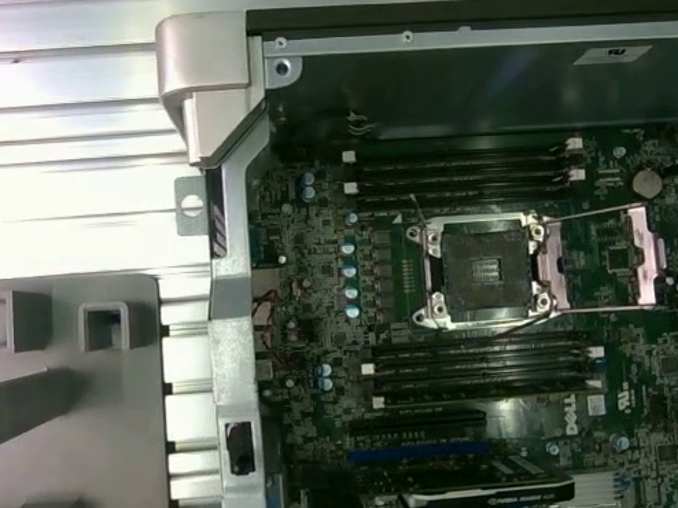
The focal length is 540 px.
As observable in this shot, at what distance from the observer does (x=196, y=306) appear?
366 millimetres

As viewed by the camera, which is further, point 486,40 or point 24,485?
point 24,485

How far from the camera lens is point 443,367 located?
360 millimetres

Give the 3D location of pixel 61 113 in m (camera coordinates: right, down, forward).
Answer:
(-0.194, -0.098, 0.369)

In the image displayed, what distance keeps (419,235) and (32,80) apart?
0.289 metres

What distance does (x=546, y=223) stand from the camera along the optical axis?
1.218 feet

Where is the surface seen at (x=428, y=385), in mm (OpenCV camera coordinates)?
(59, 86, 357)

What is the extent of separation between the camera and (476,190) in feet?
1.224

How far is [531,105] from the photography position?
331mm

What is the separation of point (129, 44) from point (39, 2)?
7.1cm

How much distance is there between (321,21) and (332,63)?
17 mm

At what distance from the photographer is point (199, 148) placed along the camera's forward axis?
21.0 cm

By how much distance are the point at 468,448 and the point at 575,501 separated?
0.262 ft

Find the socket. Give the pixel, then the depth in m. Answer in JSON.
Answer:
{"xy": [483, 268], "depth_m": 0.368}

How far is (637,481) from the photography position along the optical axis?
0.368 metres

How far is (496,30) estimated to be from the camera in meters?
0.225

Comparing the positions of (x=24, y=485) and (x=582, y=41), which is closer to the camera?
(x=582, y=41)
